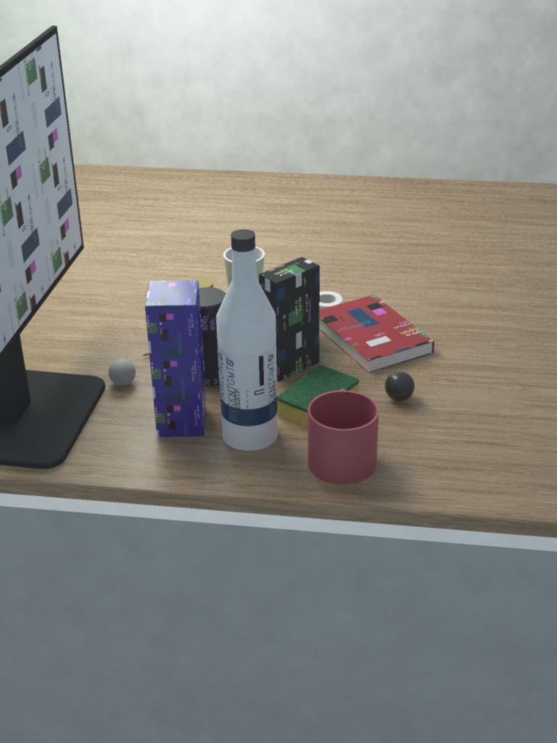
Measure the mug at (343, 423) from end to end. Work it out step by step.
Actual size ≈ 12.6 cm
Edges: (343, 389), (343, 484)
Size in the image = 484 - 389 = 95 px
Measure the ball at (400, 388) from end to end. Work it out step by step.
Actual size ≈ 4.1 cm
Edges: (393, 373), (406, 399)
Size in the image = √((406 - 393)² + (399 - 373)²) = 29 px
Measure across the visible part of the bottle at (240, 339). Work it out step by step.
Actual size ≈ 7.4 cm
Edges: (217, 340), (275, 339)
Size in the image = √((275 - 217)² + (340 - 339)²) = 58 px
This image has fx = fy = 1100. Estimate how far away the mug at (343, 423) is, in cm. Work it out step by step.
Depth = focal length × actual size / size in the image = 1100 × 12.6 / 95 = 145.9 cm
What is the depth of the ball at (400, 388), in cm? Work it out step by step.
Depth = focal length × actual size / size in the image = 1100 × 4.1 / 29 = 155.5 cm
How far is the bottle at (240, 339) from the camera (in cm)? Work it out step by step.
Depth = focal length × actual size / size in the image = 1100 × 7.4 / 58 = 140.3 cm
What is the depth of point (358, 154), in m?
2.261
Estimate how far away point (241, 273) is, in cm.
136.7
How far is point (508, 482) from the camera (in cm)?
141.6
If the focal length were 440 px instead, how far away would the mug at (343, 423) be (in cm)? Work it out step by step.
Depth = focal length × actual size / size in the image = 440 × 12.6 / 95 = 58.4 cm
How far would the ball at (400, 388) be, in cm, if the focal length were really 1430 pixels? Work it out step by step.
Depth = focal length × actual size / size in the image = 1430 × 4.1 / 29 = 202.2 cm
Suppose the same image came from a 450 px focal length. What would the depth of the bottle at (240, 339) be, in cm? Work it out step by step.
Depth = focal length × actual size / size in the image = 450 × 7.4 / 58 = 57.4 cm
